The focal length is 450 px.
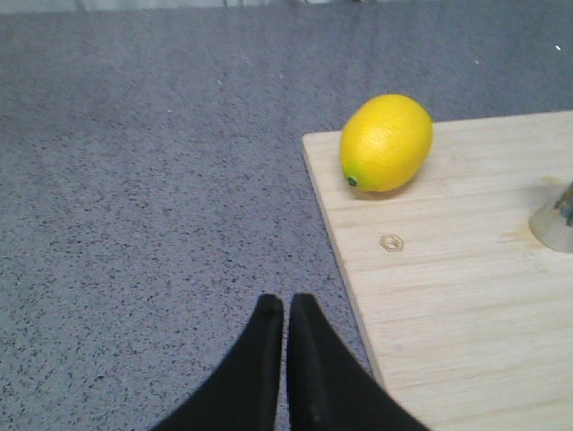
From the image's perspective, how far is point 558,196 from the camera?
0.334 meters

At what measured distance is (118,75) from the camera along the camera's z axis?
52.6 cm

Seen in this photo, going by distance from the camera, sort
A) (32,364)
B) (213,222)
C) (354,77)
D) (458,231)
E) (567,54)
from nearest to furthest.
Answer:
(32,364) → (458,231) → (213,222) → (354,77) → (567,54)

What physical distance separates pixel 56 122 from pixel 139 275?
0.739 feet

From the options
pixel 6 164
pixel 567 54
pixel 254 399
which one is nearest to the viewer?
pixel 254 399

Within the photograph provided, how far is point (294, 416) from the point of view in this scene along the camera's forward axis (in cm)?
10.1

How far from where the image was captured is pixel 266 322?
9.7 cm

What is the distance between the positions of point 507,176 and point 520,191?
19 mm

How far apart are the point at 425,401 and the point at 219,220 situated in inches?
7.93

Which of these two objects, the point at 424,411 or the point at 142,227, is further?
the point at 142,227

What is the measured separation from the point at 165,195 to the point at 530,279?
290 millimetres

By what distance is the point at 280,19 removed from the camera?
0.638m

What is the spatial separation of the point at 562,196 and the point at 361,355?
0.186 m

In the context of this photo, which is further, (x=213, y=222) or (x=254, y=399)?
(x=213, y=222)

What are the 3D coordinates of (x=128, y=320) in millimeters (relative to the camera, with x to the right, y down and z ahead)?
(-106, 70, 310)

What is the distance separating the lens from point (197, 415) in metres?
0.066

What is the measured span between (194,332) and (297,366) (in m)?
0.222

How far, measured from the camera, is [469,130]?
0.436m

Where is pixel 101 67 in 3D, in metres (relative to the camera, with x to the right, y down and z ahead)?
(-0.219, -0.175, 0.536)

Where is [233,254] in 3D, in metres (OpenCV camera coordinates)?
(-0.041, 0.030, 0.349)

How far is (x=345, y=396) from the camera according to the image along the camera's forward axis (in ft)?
0.240

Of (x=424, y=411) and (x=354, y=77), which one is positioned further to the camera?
(x=354, y=77)

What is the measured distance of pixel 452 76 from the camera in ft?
1.783
